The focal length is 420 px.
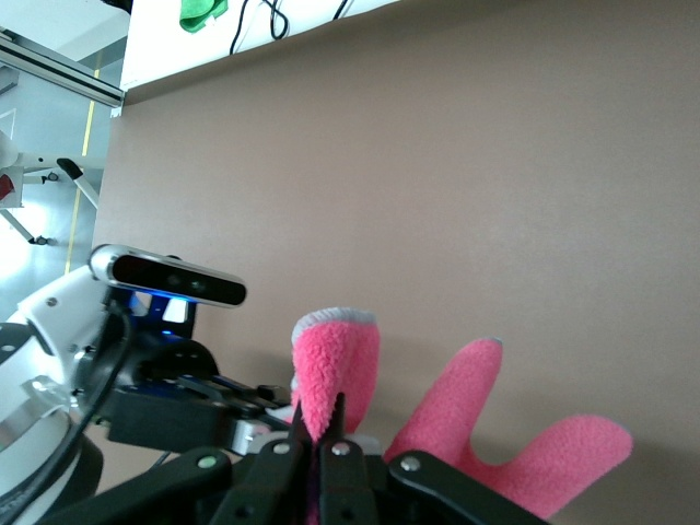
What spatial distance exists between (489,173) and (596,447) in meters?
0.385

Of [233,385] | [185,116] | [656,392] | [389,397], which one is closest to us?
[233,385]

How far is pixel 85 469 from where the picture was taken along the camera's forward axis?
29.3 cm

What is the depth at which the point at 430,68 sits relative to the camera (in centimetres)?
55.2

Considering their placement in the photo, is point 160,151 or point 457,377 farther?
point 160,151

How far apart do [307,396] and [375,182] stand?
1.517ft

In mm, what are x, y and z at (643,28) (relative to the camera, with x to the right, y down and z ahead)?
(292, -236, 421)

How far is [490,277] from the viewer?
0.473 metres

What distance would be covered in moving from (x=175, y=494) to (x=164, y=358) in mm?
207

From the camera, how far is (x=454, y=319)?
490mm

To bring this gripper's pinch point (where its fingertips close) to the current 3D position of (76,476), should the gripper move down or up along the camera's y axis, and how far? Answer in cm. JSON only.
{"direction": "down", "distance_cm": 8.4}

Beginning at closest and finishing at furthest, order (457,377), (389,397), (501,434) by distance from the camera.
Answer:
1. (457,377)
2. (501,434)
3. (389,397)

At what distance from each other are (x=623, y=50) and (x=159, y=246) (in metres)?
0.810

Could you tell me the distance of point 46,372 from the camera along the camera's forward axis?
11.64 inches

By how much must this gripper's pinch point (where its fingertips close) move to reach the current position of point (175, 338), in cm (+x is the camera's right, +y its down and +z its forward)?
(-11.6, -0.7, 13.7)

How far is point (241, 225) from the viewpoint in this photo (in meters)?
0.715

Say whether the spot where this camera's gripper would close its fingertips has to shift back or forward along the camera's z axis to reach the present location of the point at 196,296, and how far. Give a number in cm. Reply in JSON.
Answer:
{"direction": "forward", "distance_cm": 12.2}

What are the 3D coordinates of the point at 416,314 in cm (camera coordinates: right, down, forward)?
(7.7, 6.1, 51.7)

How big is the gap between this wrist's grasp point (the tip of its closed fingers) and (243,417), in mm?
125

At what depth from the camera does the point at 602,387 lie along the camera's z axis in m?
0.398

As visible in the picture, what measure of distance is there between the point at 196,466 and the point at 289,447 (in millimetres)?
25

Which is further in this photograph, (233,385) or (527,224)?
(527,224)

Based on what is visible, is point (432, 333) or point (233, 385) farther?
point (432, 333)

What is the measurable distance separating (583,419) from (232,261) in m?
0.629

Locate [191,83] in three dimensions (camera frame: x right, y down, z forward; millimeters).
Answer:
(-328, -368, 857)

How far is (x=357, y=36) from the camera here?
0.627m

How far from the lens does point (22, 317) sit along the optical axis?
31.6 cm
